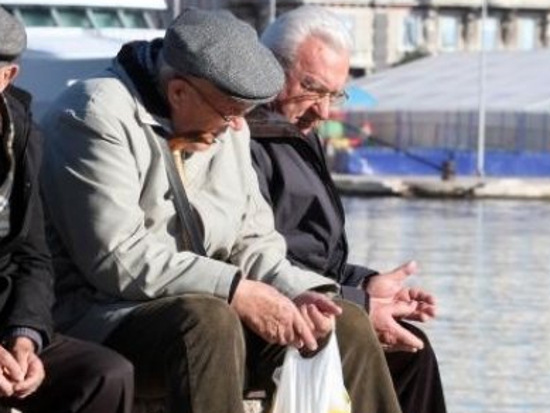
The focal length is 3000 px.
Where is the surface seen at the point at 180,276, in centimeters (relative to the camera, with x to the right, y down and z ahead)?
(-18, 14, 584)

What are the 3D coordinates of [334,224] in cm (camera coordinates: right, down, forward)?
(13, 4, 653)

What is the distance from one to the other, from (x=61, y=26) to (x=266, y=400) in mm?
51694

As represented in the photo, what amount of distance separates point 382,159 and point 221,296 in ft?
193

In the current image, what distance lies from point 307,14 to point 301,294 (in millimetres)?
842

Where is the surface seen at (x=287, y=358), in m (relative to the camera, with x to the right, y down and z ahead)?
(0.02, 0.30, 5.85)

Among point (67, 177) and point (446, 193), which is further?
point (446, 193)

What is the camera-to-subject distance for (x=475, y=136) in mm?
70869

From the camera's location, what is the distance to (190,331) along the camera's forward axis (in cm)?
565

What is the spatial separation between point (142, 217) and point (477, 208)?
45958 millimetres

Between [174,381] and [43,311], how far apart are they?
31cm

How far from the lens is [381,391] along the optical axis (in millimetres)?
5914

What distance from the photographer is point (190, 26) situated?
5870mm

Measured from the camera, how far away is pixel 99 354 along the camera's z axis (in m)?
5.69

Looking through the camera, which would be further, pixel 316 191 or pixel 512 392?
pixel 512 392

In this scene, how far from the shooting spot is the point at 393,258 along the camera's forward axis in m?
30.5

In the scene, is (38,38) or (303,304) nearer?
(303,304)

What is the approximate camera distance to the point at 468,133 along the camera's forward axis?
71.2 metres

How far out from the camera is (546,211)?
50.9 metres

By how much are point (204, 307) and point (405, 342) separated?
66cm

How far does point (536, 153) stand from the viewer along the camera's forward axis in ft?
217

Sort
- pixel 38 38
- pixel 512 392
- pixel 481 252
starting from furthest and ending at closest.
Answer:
pixel 38 38 > pixel 481 252 > pixel 512 392

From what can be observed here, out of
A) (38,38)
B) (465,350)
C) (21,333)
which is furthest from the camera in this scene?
(38,38)
